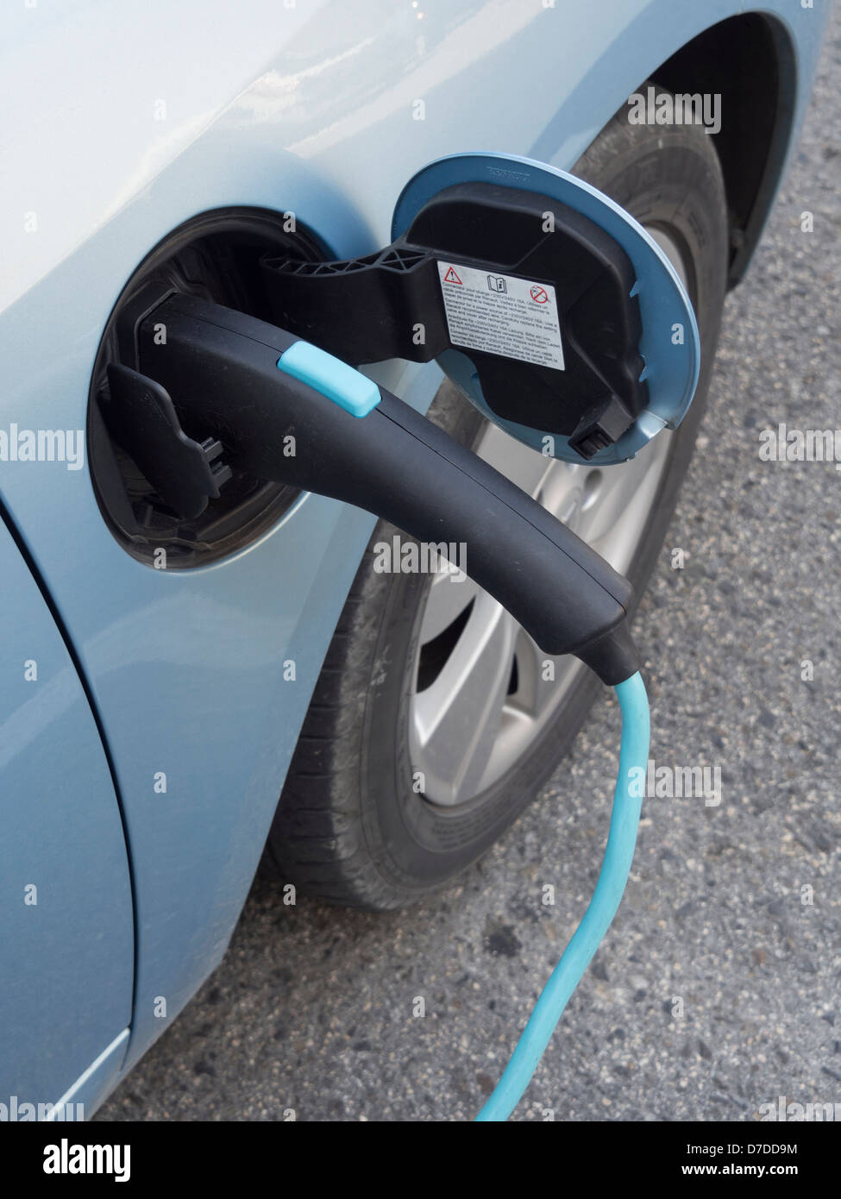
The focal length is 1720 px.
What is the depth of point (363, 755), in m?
0.981
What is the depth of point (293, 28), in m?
0.725
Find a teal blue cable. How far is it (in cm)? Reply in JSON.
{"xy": [592, 913], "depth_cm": 82.5}
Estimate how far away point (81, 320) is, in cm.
66.5
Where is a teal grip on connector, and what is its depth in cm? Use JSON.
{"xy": [330, 378], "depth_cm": 71.0}
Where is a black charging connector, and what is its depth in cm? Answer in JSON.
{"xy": [350, 463], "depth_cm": 72.1}
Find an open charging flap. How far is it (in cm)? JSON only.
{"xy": [513, 304], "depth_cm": 74.4}
